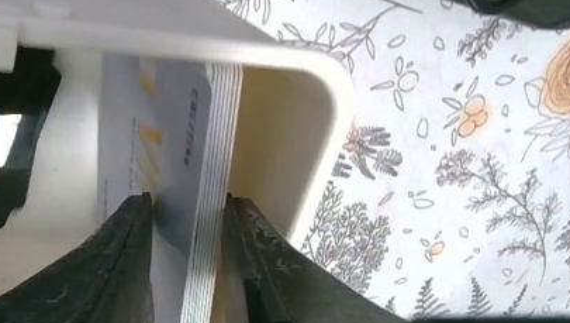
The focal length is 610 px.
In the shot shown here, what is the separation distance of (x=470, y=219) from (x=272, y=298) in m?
0.211

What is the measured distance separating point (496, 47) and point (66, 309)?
19.2cm

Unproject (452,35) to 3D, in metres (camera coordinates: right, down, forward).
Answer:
(0.056, -0.043, 0.214)

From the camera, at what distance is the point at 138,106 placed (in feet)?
0.472

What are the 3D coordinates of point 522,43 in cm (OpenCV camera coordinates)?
(8.5, -4.3, 23.2)

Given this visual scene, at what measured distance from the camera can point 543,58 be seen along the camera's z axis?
0.242 m

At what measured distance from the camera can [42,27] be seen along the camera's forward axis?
0.290 feet

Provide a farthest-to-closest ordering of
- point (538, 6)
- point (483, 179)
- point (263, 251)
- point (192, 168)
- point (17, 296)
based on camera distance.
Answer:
point (483, 179) → point (538, 6) → point (192, 168) → point (263, 251) → point (17, 296)

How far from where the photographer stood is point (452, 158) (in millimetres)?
251

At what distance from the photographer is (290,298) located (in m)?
0.085

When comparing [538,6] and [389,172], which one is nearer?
[538,6]

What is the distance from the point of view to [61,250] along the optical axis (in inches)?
7.43

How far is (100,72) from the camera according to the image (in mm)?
162

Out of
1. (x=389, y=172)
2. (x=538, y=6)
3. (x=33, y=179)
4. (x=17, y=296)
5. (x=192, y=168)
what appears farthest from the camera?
(x=389, y=172)

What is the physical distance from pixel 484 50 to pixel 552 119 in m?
0.060

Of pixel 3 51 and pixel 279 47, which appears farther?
pixel 279 47

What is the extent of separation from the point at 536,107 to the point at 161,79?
17.8 cm

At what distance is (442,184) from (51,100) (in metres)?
0.163

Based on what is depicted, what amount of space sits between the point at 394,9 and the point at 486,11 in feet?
0.102

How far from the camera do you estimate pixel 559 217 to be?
0.311m

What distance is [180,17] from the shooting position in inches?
4.49

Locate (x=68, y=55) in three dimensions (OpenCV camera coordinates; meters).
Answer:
(-0.058, -0.028, 0.155)

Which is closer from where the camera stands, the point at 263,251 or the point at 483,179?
the point at 263,251
